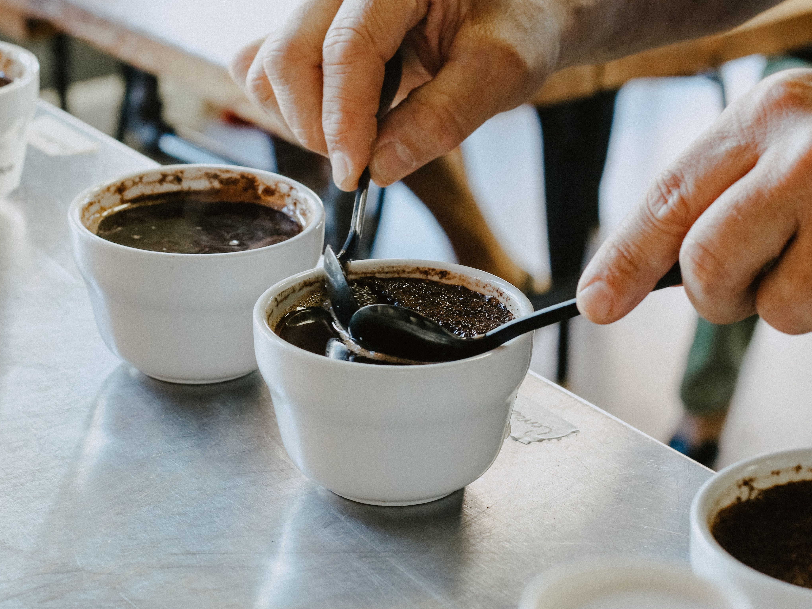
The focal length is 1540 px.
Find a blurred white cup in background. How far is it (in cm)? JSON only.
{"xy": [186, 287], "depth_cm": 59.2}
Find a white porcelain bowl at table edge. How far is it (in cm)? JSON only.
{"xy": [389, 402], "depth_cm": 51.8}
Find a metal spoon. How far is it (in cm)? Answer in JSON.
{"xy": [443, 342], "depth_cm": 53.0}
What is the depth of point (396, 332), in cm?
53.7
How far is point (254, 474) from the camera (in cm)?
57.4
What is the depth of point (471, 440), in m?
0.537
